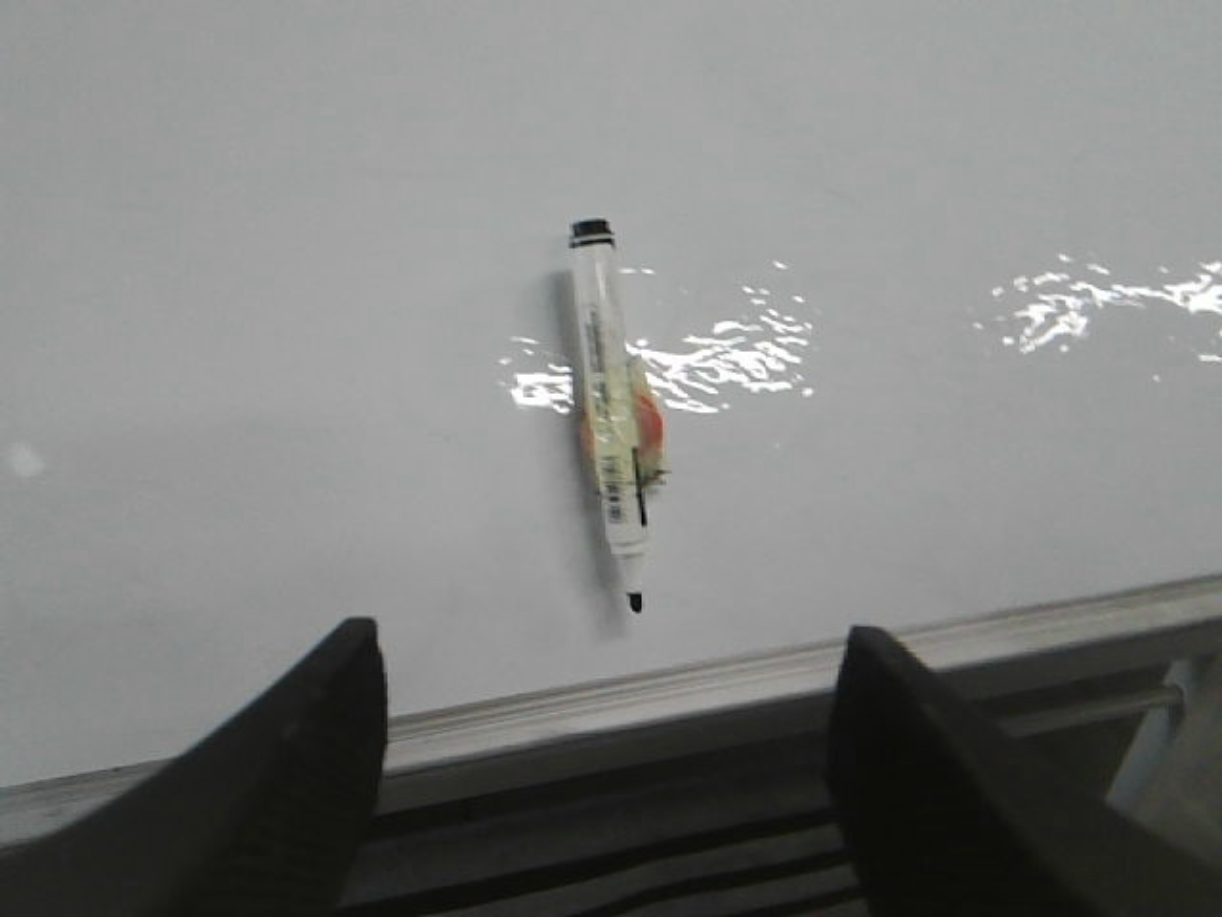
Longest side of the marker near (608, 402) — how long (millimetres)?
I'd put the marker near (608, 402) at 133 millimetres.
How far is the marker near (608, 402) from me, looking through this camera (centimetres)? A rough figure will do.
Estimated at 31 centimetres.
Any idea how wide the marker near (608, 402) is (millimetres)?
Something like 17 millimetres.
